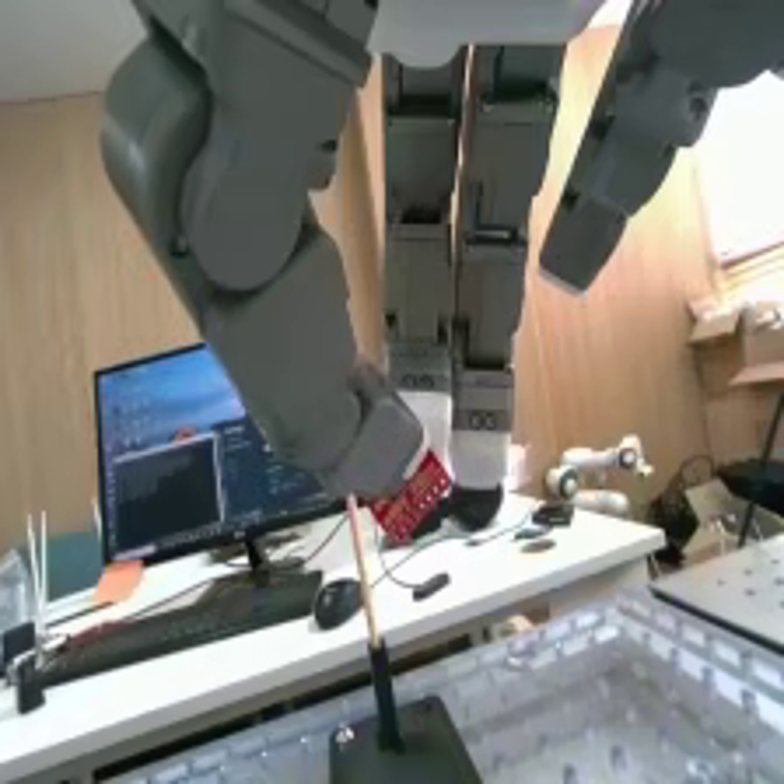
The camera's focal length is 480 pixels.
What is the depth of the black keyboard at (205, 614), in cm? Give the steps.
Physical size ≈ 45.3 cm
Endpoints: (56, 655), (319, 583)
Size in pixels = √((319 − 56)² + (655 − 583)²) = 273 px
Distance = focal length × physical size ÷ size in pixels = 480 × 45.3 ÷ 273 = 79.6 cm
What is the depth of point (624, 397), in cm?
279.0
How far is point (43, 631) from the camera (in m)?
0.958
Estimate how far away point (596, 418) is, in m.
2.755
